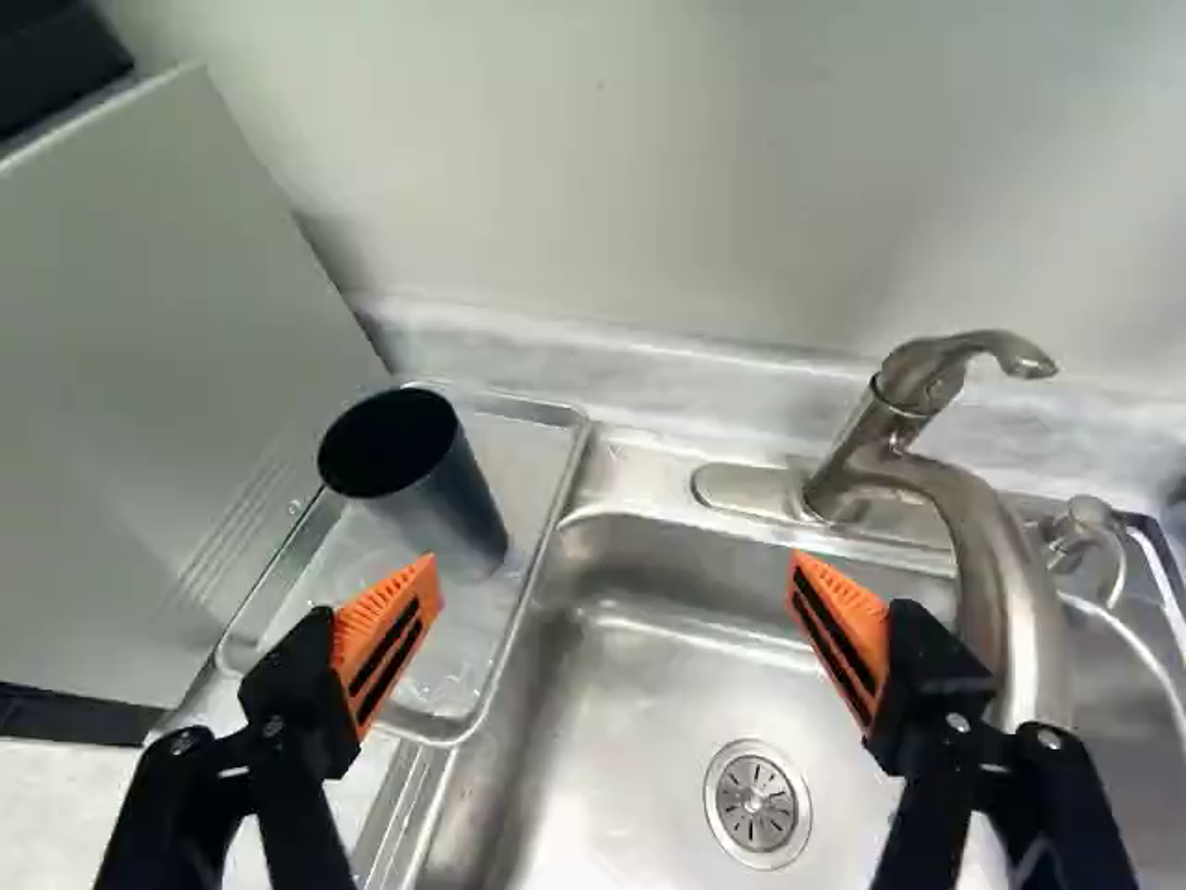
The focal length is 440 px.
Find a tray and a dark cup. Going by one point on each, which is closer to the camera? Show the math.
Tray: at (527, 455), depth ≈ 47.3 cm
Dark cup: at (440, 495), depth ≈ 28.3 cm
Depths: 28.3 < 47.3
Closer to the camera: dark cup
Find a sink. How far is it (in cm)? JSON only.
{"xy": [638, 714], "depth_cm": 52.3}
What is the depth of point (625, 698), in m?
0.531
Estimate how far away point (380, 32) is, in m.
0.292
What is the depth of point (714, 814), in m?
0.474
